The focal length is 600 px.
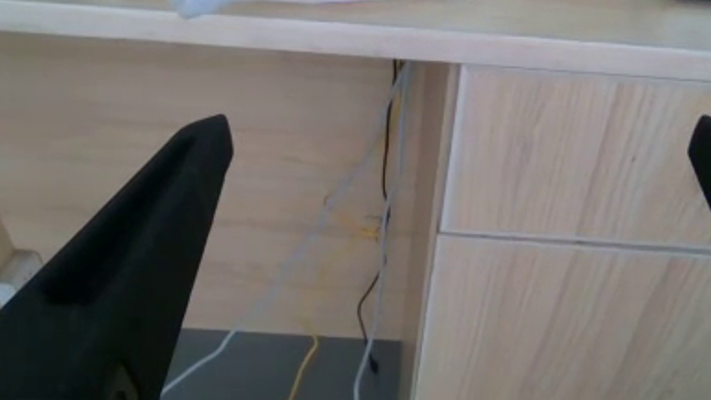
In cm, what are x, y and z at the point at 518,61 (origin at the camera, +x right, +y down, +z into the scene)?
(8.7, -7.4, 31.1)

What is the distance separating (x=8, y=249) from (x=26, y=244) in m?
0.044

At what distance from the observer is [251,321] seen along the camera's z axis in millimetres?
1256

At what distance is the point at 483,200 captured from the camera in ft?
1.273

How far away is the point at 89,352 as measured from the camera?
2.99 inches

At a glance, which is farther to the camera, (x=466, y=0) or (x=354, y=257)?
(x=354, y=257)

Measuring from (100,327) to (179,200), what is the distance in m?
0.029

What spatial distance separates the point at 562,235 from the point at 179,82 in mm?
655

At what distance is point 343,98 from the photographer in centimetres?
86.3

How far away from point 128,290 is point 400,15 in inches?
10.42

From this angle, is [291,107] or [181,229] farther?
[291,107]

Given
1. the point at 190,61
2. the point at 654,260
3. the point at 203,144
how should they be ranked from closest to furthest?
the point at 203,144, the point at 654,260, the point at 190,61

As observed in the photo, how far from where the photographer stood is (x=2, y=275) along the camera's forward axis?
1.138 m

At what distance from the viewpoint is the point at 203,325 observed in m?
1.286

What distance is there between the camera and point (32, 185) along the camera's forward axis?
107.0 cm

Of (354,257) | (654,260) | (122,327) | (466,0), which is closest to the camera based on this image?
(122,327)

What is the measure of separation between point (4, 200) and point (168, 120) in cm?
38.2

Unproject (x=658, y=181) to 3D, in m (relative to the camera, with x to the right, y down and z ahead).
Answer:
(0.191, -0.011, 0.363)

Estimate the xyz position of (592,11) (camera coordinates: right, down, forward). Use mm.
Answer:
(137, -109, 332)

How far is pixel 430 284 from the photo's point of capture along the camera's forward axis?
0.453m

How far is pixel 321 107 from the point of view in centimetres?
87.9

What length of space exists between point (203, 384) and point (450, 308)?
0.848 meters

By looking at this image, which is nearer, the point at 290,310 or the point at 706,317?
the point at 706,317
